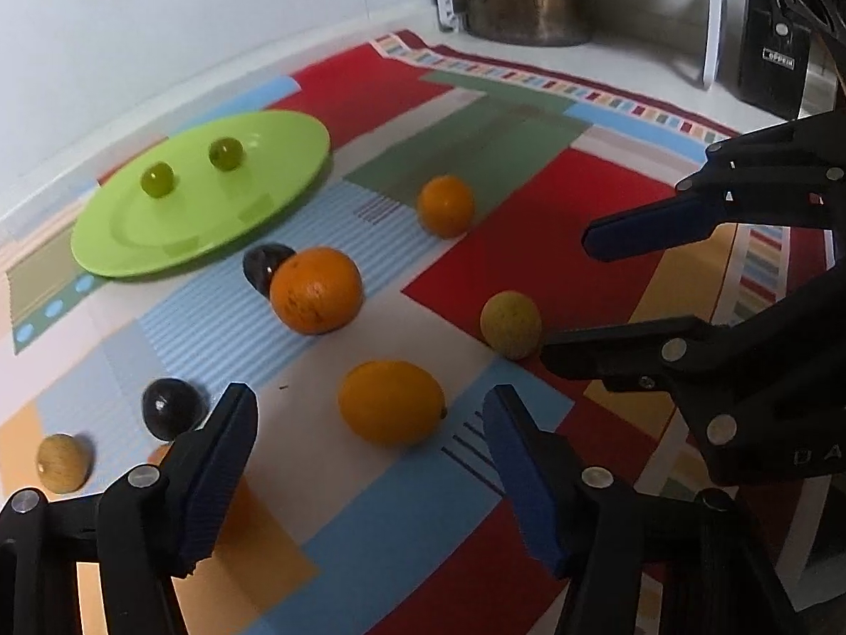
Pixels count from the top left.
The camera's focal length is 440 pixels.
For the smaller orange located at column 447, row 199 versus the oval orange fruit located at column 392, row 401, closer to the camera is the oval orange fruit.
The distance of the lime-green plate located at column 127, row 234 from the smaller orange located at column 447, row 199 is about 23.1 centimeters.
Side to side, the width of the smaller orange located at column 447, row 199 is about 3.1 centimeters.
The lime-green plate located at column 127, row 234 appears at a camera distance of 28.9 centimeters.
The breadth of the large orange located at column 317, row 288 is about 4.0 centimeters.
